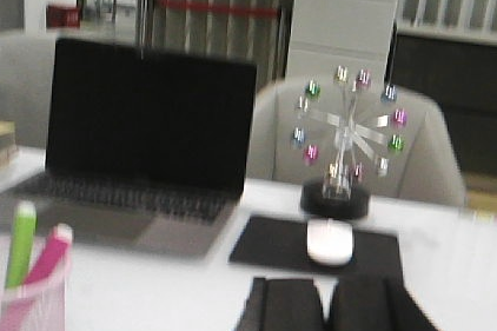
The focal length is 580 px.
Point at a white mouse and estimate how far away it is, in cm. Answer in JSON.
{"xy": [329, 236], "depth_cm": 72.8}
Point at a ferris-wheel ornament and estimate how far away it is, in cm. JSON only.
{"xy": [352, 139], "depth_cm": 83.1}
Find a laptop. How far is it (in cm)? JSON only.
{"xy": [146, 151], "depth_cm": 86.5}
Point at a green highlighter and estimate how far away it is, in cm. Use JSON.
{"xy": [26, 216], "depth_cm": 45.4}
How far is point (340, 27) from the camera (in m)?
3.371
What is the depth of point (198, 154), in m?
0.861
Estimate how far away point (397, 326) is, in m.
0.099
